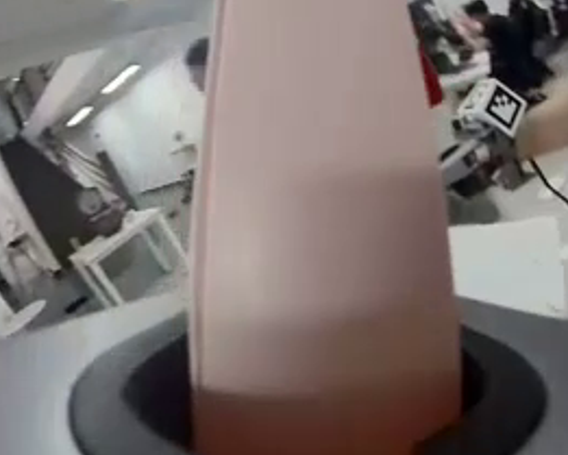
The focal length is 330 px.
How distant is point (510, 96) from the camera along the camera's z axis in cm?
39.8

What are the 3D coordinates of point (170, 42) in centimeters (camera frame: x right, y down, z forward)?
(-176.7, -270.6, 425.1)

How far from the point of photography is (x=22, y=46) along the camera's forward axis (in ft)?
7.845

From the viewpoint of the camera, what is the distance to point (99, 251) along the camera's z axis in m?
2.675

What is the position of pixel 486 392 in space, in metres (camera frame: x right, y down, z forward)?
(0.043, 0.039, 0.067)

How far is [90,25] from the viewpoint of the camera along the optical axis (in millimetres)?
2844

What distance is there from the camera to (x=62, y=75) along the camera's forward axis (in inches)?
165.69

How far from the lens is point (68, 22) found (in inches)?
100.98

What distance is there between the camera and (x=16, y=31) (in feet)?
7.135

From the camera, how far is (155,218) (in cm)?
299.5

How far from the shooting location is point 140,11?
10.280 feet

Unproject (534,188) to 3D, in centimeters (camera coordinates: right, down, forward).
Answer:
(170.1, -16.9, 192.5)
